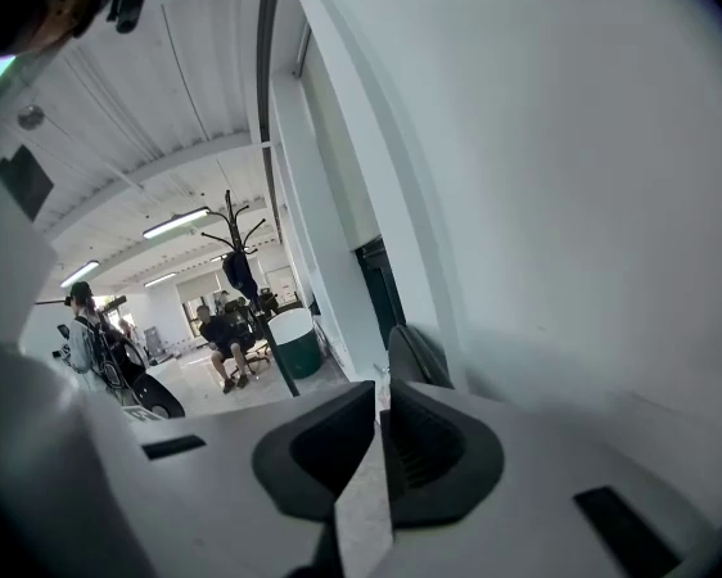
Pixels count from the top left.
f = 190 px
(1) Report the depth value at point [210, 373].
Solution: It's 317.3 cm away.
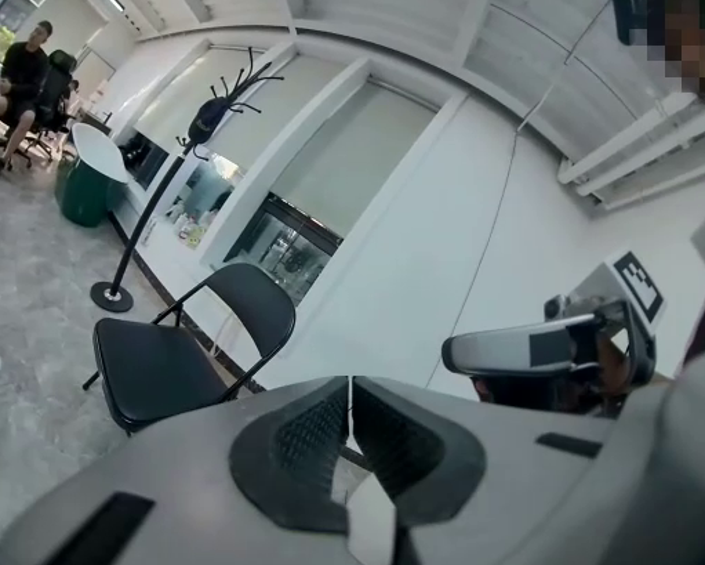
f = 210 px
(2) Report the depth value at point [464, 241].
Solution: It's 117.5 cm away.
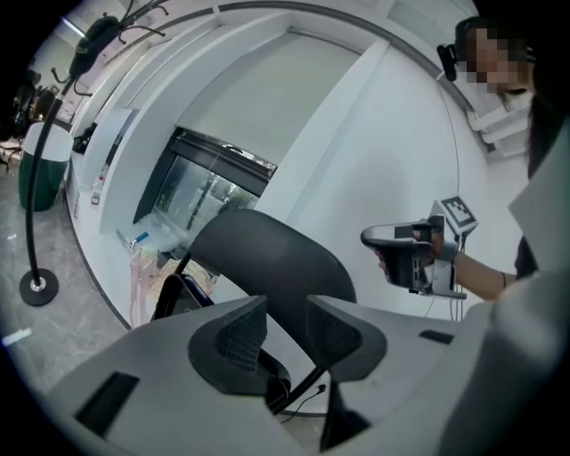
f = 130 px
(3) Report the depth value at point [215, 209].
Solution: It's 71.1 cm away.
